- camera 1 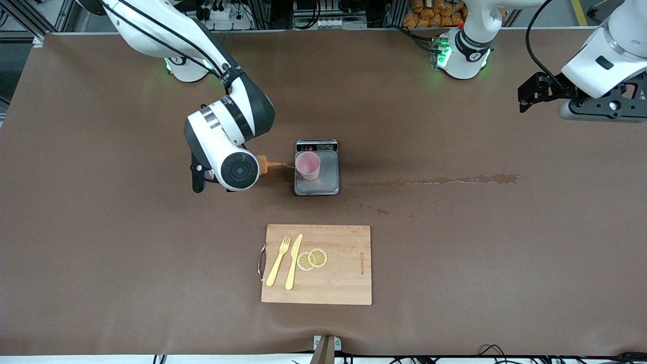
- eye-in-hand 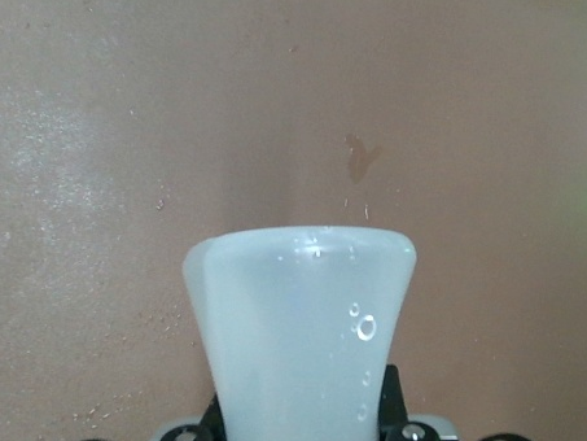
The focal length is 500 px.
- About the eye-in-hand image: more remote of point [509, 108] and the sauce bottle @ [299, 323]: point [509, 108]
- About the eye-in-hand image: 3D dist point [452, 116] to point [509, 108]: 0.07 m
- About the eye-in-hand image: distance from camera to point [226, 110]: 0.37 m
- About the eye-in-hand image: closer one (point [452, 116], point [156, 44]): point [156, 44]
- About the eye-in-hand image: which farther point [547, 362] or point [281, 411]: point [547, 362]
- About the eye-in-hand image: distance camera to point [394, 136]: 0.41 m
